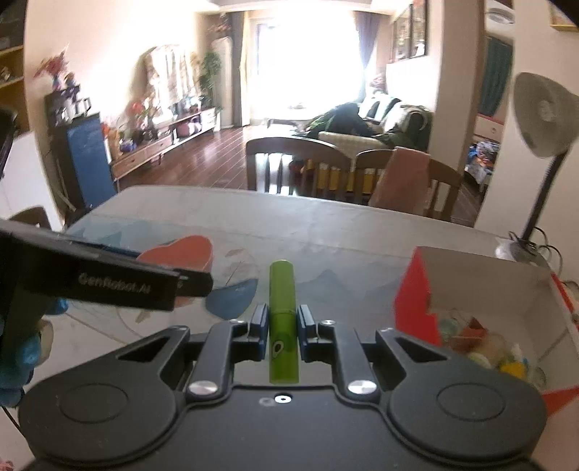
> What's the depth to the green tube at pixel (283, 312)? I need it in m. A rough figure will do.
0.13 m
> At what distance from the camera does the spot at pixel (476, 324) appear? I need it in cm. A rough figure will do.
28 cm
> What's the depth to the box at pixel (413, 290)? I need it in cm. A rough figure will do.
31 cm
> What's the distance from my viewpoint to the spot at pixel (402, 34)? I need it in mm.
2154 mm
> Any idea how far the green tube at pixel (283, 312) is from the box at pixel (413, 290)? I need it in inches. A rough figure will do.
10 in
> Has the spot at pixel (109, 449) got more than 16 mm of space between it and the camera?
yep
